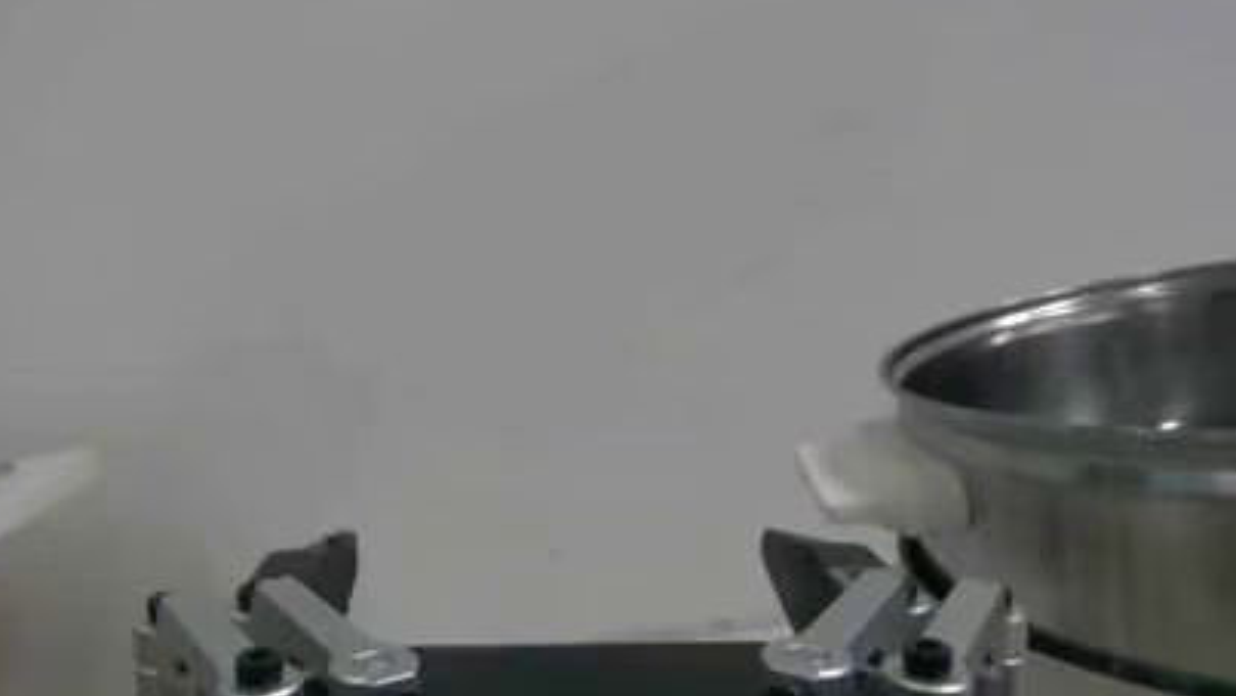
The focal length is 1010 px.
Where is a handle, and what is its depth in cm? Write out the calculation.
Pixel: (878, 482)
Edges: (802, 476), (958, 476)
Span in pixels = 958 − 802 = 156 px
Physical span ≈ 5.5 cm
Distance = focal length × physical span ÷ span in pixels = 1010 × 5.5 ÷ 156 = 35.6 cm
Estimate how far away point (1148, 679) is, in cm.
27.6
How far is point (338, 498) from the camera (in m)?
0.712
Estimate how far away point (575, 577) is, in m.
0.703
